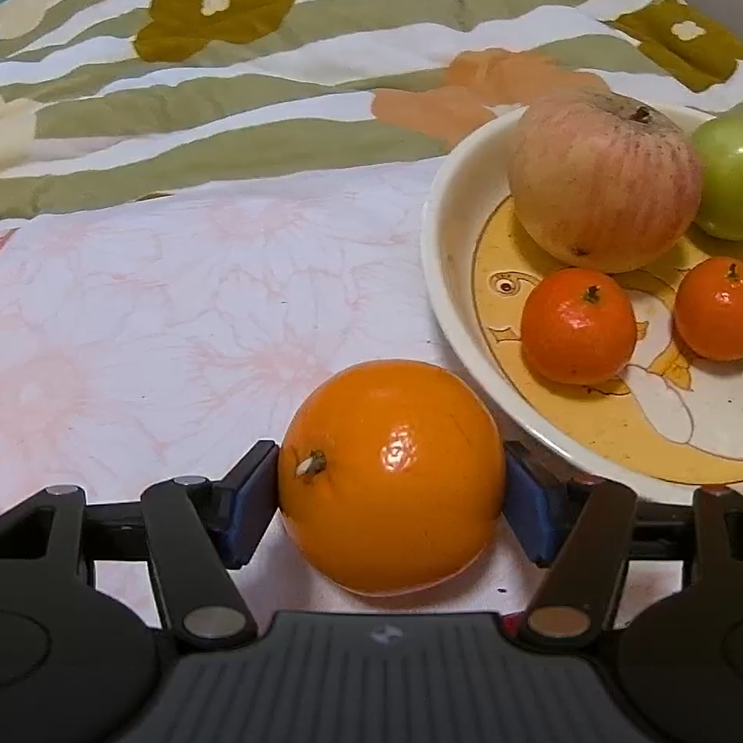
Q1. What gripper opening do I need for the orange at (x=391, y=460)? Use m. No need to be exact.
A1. 0.05m

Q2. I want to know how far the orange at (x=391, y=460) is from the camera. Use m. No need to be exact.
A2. 0.11m

